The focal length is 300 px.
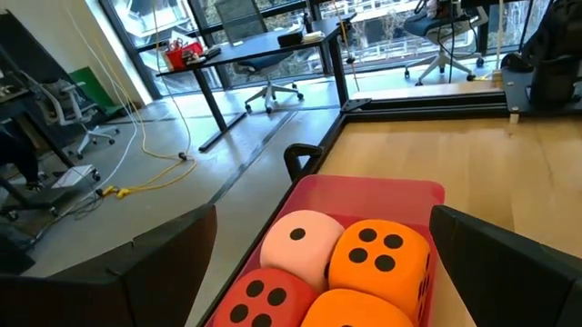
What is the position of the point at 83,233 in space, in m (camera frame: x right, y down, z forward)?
(-1.347, 0.434, 1.868)

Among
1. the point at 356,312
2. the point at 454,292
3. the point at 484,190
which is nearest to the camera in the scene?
the point at 356,312

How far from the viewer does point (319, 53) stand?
3044mm

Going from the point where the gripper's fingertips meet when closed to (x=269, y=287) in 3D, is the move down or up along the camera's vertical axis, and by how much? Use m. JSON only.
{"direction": "down", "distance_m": 0.089}

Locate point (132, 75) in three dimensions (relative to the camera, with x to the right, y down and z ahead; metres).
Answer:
(-1.969, -1.106, 3.573)

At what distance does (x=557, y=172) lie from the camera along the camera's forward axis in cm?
41.2

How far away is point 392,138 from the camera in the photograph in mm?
584

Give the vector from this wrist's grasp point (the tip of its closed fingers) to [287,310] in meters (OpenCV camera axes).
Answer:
(-0.015, 0.099, 0.131)

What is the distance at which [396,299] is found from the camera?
236 millimetres

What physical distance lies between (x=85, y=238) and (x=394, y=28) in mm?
2896

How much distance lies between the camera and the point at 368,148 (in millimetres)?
574

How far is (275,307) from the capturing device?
0.803 ft

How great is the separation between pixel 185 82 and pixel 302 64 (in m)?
1.542

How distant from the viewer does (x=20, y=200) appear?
218.8 centimetres

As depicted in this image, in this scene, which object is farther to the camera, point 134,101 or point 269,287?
point 134,101

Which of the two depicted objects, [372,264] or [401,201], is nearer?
[372,264]

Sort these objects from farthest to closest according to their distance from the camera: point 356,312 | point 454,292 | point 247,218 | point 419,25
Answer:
point 419,25 > point 247,218 > point 454,292 > point 356,312

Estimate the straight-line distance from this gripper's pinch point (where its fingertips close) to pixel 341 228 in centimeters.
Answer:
21.3

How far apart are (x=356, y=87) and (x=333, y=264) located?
8.270ft

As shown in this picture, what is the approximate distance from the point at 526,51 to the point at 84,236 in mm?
2273

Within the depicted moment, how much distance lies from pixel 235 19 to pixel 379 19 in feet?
4.204

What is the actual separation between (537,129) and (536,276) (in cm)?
57.0

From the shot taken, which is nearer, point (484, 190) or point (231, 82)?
point (484, 190)

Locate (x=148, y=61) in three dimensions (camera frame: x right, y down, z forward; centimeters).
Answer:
(-178.2, -129.4, 360.2)

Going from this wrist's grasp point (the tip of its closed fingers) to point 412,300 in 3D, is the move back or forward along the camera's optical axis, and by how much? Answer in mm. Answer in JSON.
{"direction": "forward", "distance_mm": 127}

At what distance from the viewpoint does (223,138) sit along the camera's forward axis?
256.4 cm

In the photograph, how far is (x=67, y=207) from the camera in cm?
221.1
